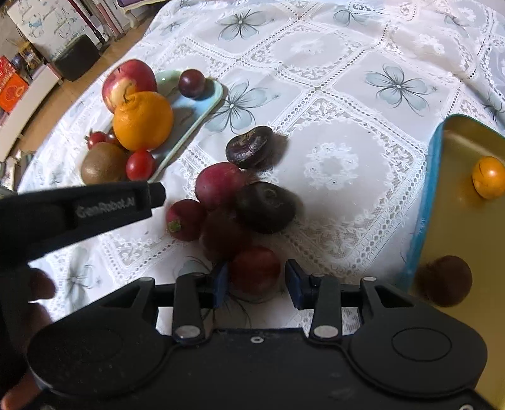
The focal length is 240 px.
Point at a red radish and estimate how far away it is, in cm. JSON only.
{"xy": [186, 215], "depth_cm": 17.8}
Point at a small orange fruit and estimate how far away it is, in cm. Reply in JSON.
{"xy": [142, 121], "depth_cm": 20.4}
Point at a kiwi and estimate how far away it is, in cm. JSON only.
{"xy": [104, 164], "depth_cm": 21.0}
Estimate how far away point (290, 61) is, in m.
0.244
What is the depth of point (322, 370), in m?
0.043
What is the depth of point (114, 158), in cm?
21.6
